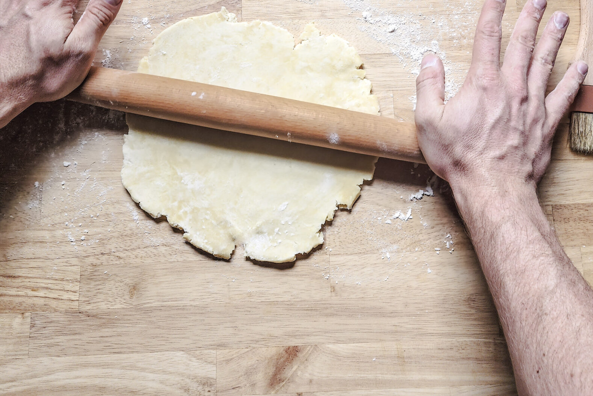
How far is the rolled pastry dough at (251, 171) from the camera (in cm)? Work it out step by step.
Edges: (123, 158), (375, 158)
Real span ~ 24.0 cm
Span in pixels = 375 - 123 = 252 px
Focal length ~ 950 px
Distance = focal length * real span / span in pixels = 950 * 24.0 / 252 = 90.5 cm
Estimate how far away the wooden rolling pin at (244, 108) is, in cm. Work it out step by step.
Edges: (81, 83), (419, 144)
Real span ~ 31.2 cm
Span in pixels = sqrt((419 - 81)**2 + (144 - 83)**2) = 343 px
Distance = focal length * real span / span in pixels = 950 * 31.2 / 343 = 86.4 cm
